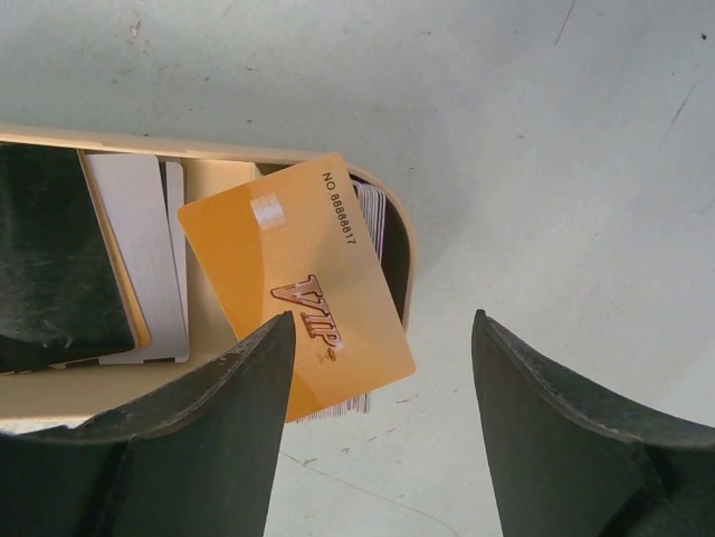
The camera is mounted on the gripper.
Distance the end effector must still advance to draw even with the black card located at (2, 195)? -> 1.8 inches
is the gripper right of the orange credit card located at (276, 232)
(yes/no) -> Yes
Left or right of the claw is the black card located at (2, 195)? -> Left
How deep is the orange credit card located at (276, 232) relative to the fingertips, in the gripper's pointing direction? -> 0.9 inches
